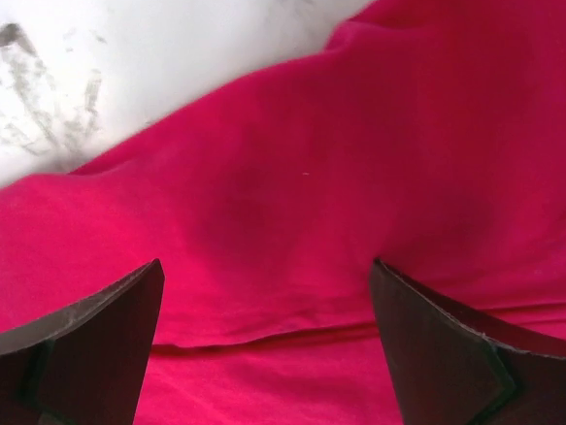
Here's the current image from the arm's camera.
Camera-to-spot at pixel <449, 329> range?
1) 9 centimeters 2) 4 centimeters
1)
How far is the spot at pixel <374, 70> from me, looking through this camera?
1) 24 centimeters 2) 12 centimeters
2)
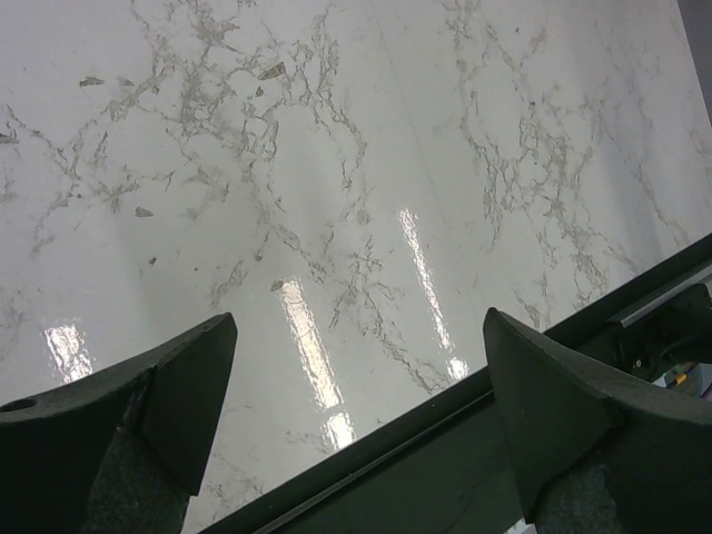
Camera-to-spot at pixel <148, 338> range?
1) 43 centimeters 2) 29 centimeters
2)
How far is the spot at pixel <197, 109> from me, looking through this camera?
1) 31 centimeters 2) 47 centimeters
1)
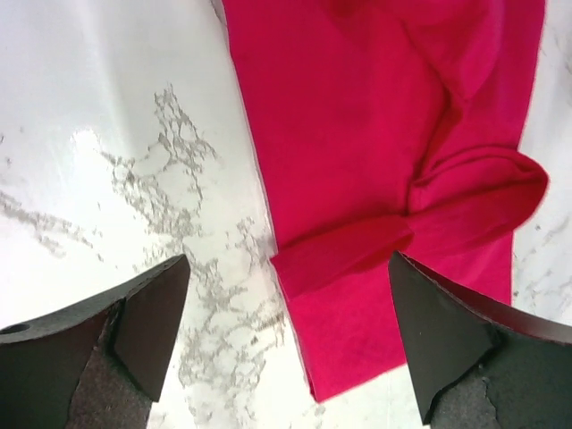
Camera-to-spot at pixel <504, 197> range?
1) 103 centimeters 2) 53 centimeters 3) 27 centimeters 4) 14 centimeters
3)
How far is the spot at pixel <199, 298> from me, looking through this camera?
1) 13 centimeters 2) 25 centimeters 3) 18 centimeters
2)
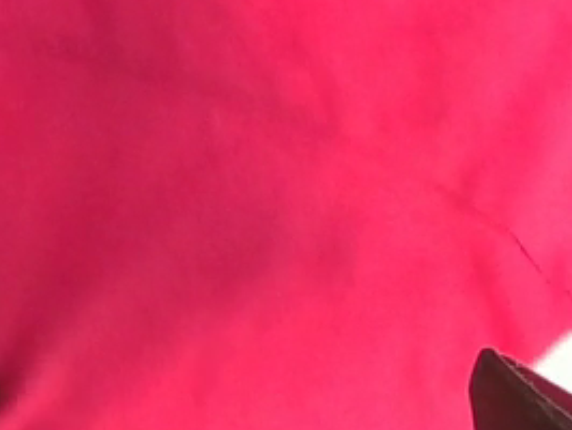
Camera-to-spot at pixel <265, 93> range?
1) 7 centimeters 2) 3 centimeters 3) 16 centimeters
3)
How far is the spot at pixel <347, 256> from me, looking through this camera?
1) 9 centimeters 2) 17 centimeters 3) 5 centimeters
2)
